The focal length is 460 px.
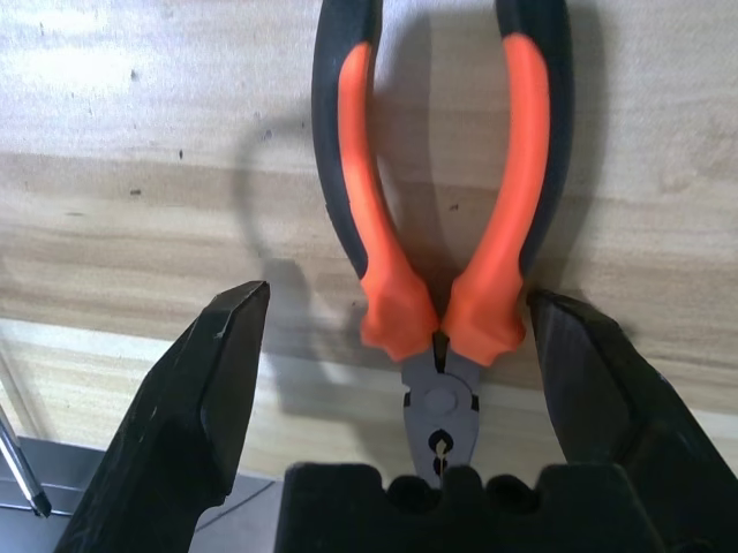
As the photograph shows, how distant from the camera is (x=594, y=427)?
9.0 cm

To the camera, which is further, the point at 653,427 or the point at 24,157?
the point at 24,157

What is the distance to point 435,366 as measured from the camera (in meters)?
0.120

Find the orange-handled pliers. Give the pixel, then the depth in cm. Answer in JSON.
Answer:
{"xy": [489, 285], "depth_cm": 10.6}

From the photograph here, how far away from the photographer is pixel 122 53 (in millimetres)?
119

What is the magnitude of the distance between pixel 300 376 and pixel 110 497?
8.0 cm

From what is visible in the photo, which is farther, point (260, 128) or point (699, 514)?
point (260, 128)

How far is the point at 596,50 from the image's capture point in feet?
0.328

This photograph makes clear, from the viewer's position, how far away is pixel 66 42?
121mm

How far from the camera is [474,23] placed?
10.2 cm

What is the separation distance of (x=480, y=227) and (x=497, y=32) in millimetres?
45

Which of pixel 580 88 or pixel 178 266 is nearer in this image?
pixel 580 88

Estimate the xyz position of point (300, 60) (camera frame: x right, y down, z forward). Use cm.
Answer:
(-1.5, -5.3, 11.1)

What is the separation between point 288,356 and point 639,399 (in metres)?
0.093

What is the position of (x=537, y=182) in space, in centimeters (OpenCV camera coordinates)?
(3.8, -2.0, 9.8)

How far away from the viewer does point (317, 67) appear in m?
0.100

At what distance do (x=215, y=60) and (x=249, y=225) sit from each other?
43mm

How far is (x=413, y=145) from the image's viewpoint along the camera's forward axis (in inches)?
4.47
